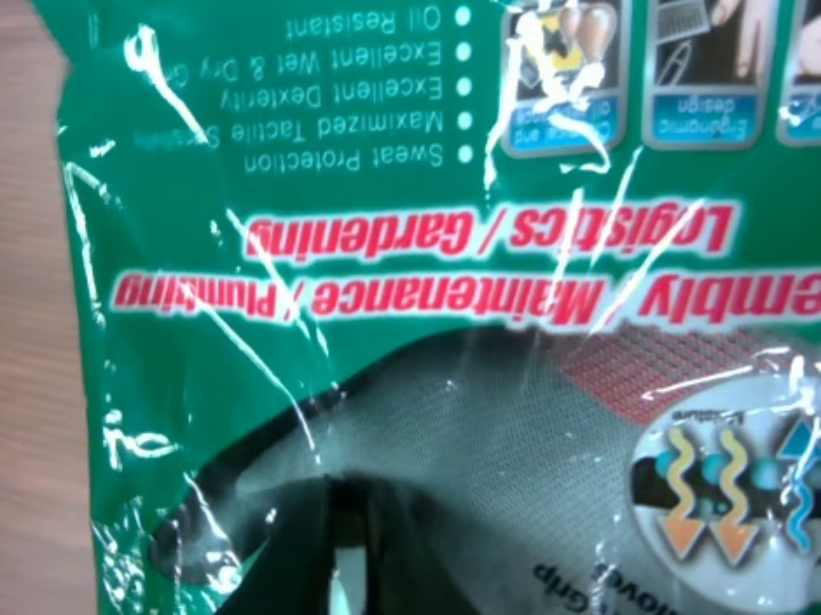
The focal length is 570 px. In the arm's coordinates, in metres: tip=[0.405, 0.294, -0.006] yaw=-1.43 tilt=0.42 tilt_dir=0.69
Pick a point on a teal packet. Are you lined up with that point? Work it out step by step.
Teal packet: at (493, 245)
Going straight down, the gripper lands at: (349, 506)
Error right in the picture ~ 0.022 m
Error up in the picture ~ 0.043 m
Picture right, in the arm's axes = (cos(yaw), sin(yaw)) = (cos(-1.43), sin(-1.43)) = (0.140, -0.990)
Picture up, in the arm's axes = (-sin(yaw), cos(yaw)) = (0.990, 0.140)
Move = error right * picture right + error up * picture up = 0.022 * (0.140, -0.990) + 0.043 * (0.990, 0.140) = (0.046, -0.016) m
New position = tip + move = (0.405, 0.294) + (0.046, -0.016) = (0.451, 0.278) m
Distance to move = sqrt(0.046**2 + (-0.016)**2) = 0.049 m
Lined up (within 0.02 m)? 0.049 >= 0.02, so no
